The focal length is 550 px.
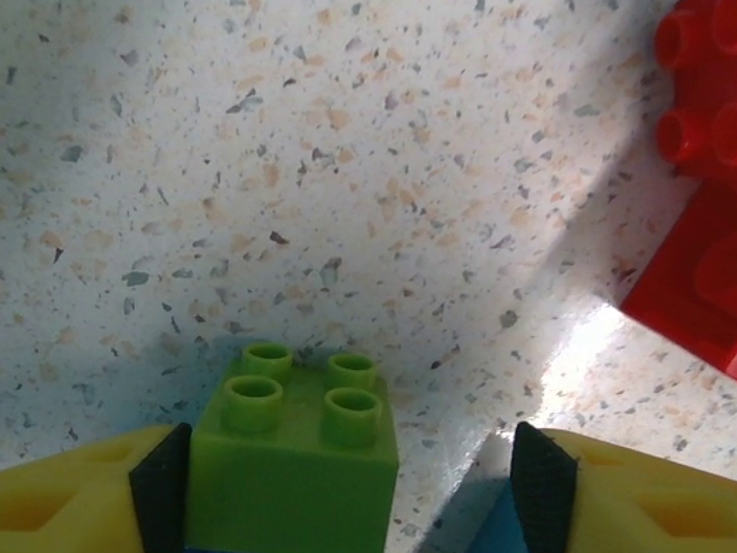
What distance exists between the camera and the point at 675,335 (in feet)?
0.31

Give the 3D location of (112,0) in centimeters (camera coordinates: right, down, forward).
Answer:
(-4.6, -5.0, 9.5)

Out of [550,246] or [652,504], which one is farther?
[550,246]

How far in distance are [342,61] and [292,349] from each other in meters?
0.06

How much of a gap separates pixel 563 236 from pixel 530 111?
25 mm

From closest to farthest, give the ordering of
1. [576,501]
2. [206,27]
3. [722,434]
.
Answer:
[576,501] → [206,27] → [722,434]

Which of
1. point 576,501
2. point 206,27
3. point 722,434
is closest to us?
point 576,501

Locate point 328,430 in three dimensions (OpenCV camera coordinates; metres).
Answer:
(-0.006, 0.024, 0.087)

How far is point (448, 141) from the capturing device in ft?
0.34

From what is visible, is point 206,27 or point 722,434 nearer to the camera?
point 206,27

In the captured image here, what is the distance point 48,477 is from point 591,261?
98mm

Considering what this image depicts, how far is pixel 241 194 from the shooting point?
104mm

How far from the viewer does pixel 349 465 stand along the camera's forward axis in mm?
83

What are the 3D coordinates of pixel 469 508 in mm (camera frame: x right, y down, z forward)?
(22, 50, 121)

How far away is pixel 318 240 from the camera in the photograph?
0.350ft

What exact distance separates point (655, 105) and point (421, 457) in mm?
83

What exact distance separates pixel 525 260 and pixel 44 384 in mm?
101

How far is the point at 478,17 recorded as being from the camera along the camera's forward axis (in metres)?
0.10

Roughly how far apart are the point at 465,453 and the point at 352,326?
0.04 meters

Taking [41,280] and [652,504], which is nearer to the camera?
[652,504]

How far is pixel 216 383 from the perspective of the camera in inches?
4.44

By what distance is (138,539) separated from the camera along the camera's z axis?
0.235 ft

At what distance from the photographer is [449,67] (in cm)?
10.0
